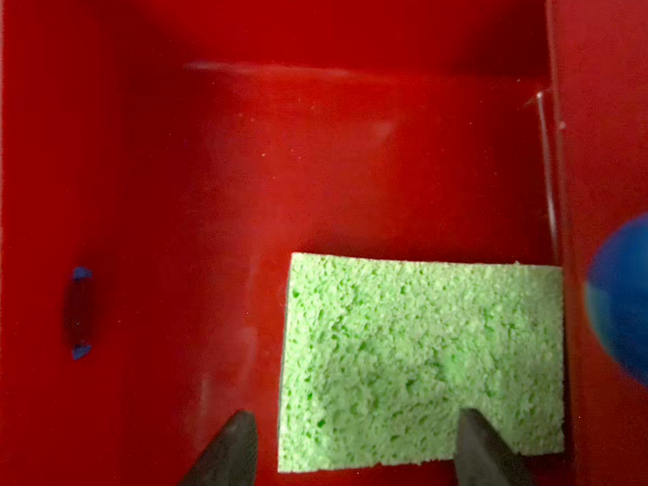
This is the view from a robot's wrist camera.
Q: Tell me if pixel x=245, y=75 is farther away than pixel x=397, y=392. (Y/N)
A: Y.
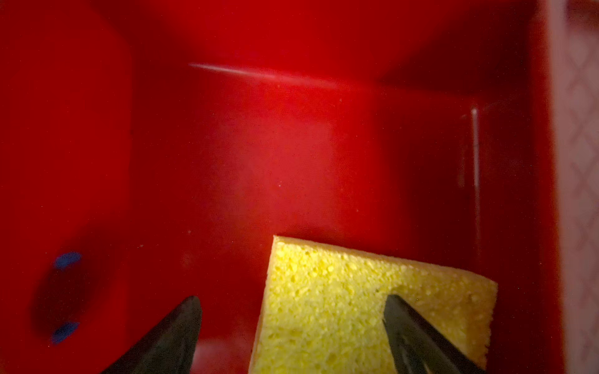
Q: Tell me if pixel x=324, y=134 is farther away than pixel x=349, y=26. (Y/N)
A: Y.
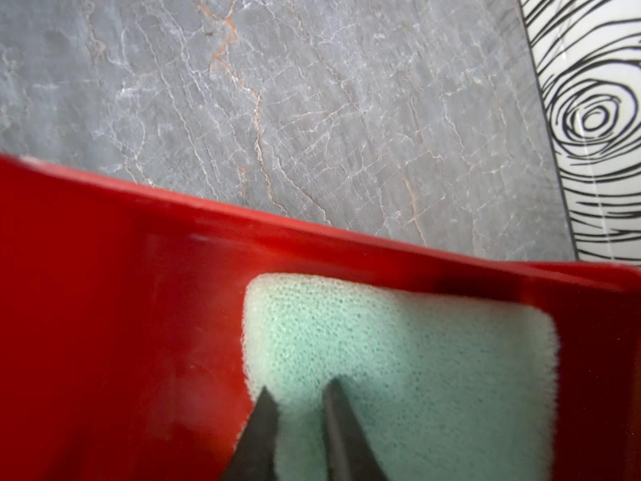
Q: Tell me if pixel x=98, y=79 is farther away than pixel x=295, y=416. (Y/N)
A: Y.
